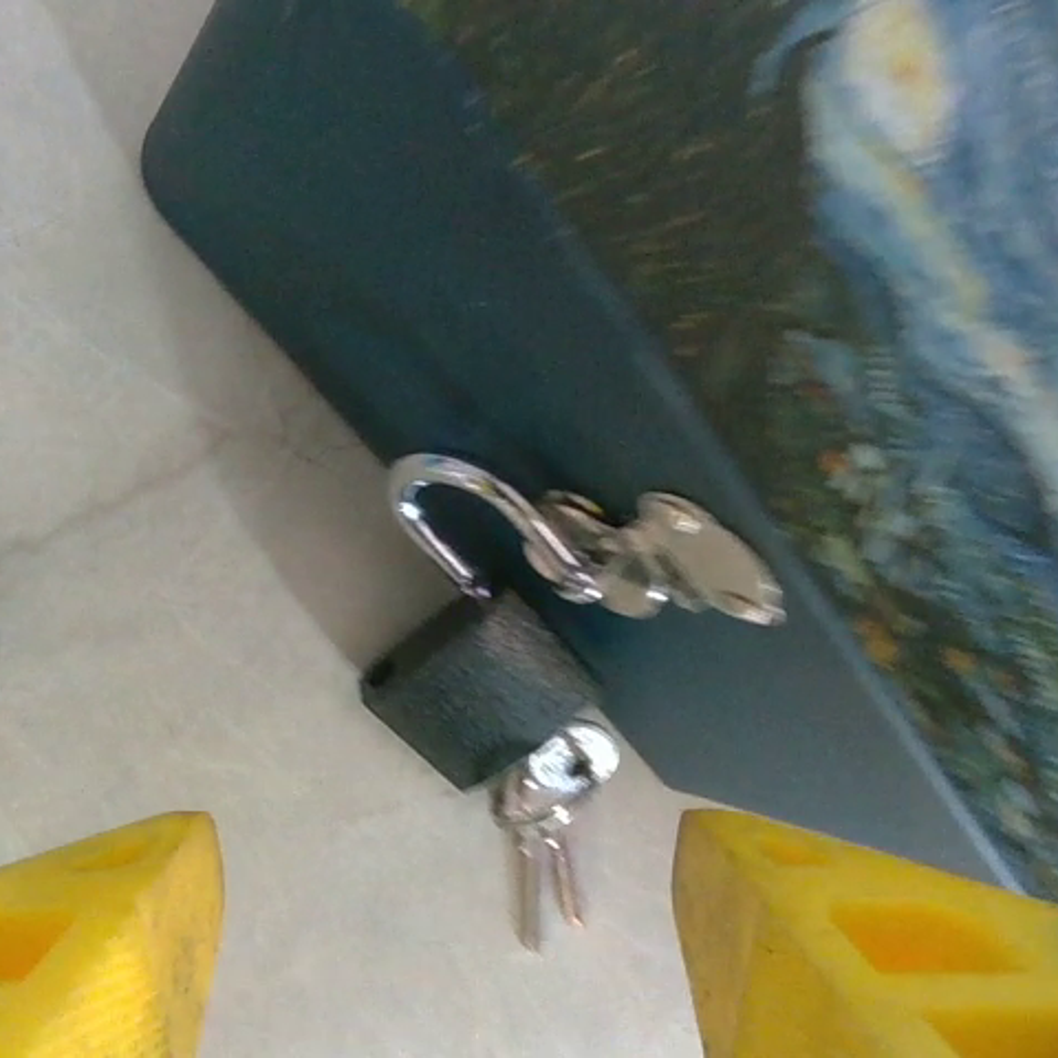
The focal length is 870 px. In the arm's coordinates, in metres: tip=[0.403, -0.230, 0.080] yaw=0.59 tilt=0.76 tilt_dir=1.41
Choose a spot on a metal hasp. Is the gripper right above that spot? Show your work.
Metal hasp: pixel (675, 556)
Going straight down, the gripper lands at: (255, 771)
Error right in the picture ≈ 0.031 m
Error up in the picture ≈ 0.033 m
Picture right, in the arm's axes = (cos(yaw), sin(yaw)) = (cos(0.59), sin(0.59)) = (0.831, 0.556)
Picture up, in the arm's axes = (-sin(yaw), cos(yaw)) = (-0.556, 0.831)
Move = error right × picture right + error up × picture up = 0.031 × (0.831, 0.556) + 0.033 × (-0.556, 0.831) = (0.007, 0.045) m
Goal = tip + move = (0.403, -0.230) + (0.007, 0.045) = (0.410, -0.185) m
Distance to move = √(0.007² + 0.045²) = 0.046 m
Lined up (within 0.02 m)? 0.046 ≥ 0.02, so no
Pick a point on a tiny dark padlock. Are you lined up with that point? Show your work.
Tiny dark padlock: pixel (483, 682)
Going straight down, the gripper lands at: (255, 771)
Error right in the picture ≈ 0.032 m
Error up in the picture ≈ 0.015 m
Picture right, in the arm's axes = (cos(yaw), sin(yaw)) = (cos(0.59), sin(0.59)) = (0.831, 0.556)
Picture up, in the arm's axes = (-sin(yaw), cos(yaw)) = (-0.556, 0.831)
Move = error right × picture right + error up × picture up = 0.032 × (0.831, 0.556) + 0.015 × (-0.556, 0.831) = (0.018, 0.030) m
Goal = tip + move = (0.403, -0.230) + (0.018, 0.030) = (0.421, -0.200) m
Distance to move = √(0.018² + 0.030²) = 0.035 m
Lined up (within 0.02 m)? 0.035 ≥ 0.02, so no
